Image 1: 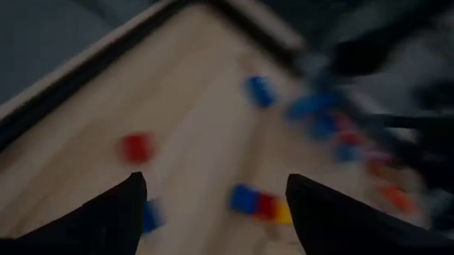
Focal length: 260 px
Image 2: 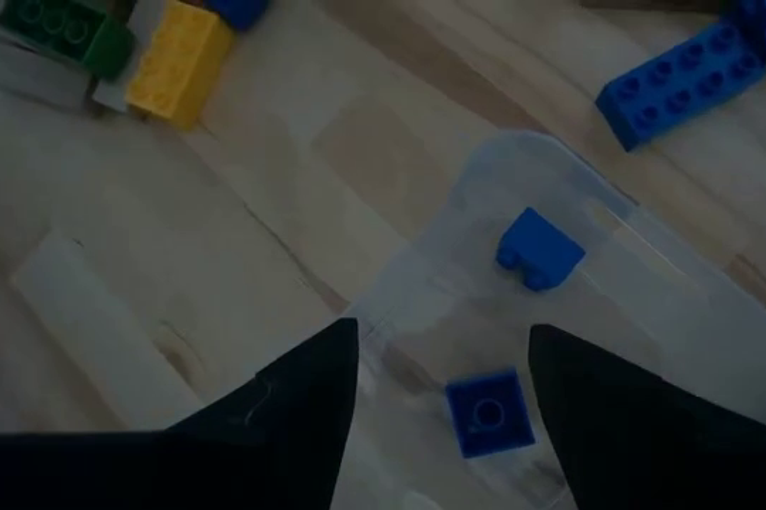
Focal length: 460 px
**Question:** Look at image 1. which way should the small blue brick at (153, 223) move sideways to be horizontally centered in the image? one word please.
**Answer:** right

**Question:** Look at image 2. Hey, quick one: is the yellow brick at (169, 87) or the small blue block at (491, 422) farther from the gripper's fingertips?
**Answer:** the yellow brick

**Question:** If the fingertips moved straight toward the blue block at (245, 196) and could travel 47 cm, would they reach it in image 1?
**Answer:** yep

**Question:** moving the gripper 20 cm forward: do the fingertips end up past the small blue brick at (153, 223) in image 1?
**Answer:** yep

